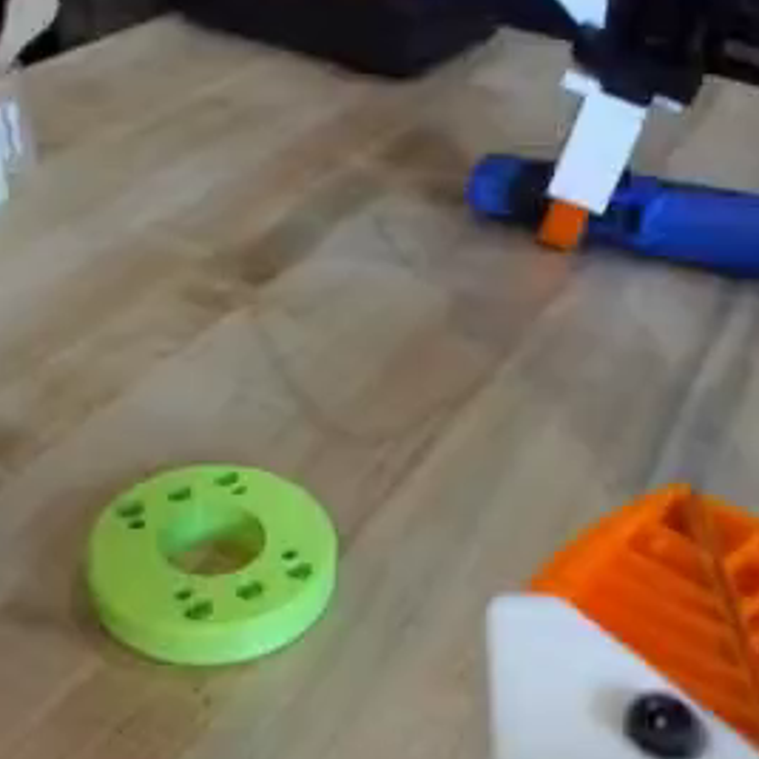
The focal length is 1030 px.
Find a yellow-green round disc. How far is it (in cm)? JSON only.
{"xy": [217, 541], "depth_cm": 38.5}
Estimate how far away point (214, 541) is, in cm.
38.5
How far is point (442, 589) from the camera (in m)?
0.388
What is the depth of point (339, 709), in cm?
34.1
